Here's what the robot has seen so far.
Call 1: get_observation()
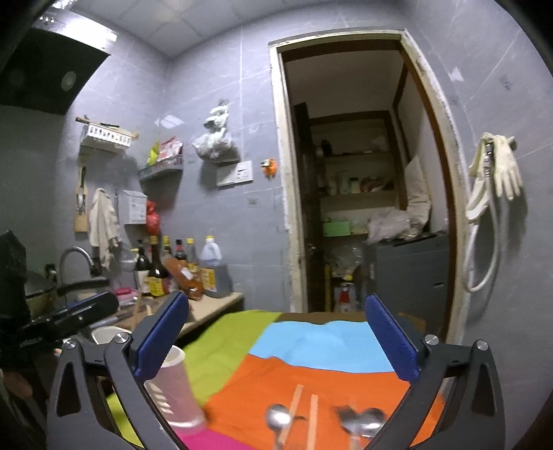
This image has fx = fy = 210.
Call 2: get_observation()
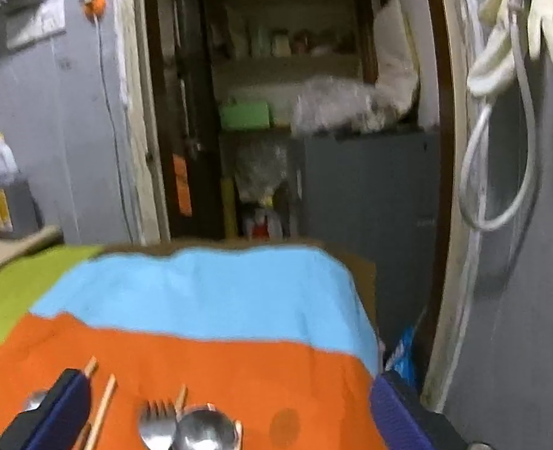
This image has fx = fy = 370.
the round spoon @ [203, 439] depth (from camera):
20.0 cm
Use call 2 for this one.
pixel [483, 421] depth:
77.3 cm
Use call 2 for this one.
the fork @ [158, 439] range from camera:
19.5 cm
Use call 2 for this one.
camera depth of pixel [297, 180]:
127.4 cm
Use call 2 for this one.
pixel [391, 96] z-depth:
119.7 cm
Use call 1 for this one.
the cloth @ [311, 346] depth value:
39.0 cm
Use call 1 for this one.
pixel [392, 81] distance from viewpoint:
128.6 cm
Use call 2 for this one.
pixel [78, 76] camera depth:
68.6 cm
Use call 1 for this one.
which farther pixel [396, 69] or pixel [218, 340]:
Pixel [396, 69]
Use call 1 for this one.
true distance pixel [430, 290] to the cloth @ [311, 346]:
97.0 cm
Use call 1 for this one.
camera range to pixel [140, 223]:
88.7 cm
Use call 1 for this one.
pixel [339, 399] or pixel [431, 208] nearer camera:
Pixel [339, 399]
